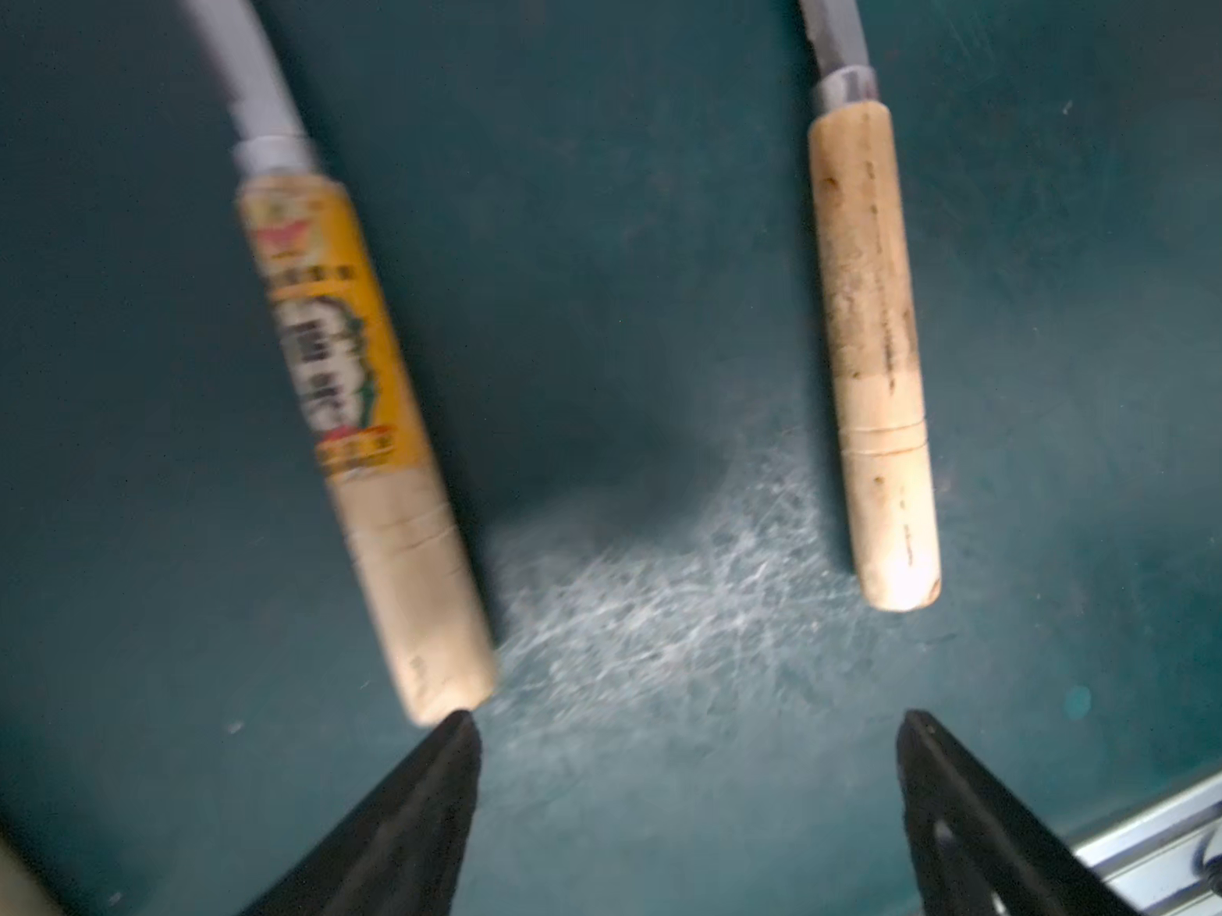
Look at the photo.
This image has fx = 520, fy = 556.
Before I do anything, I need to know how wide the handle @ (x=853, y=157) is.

2.2 cm

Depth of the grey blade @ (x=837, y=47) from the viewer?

13.7 cm

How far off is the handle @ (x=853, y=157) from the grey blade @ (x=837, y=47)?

3.1 cm

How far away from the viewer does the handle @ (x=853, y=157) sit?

13.2 cm

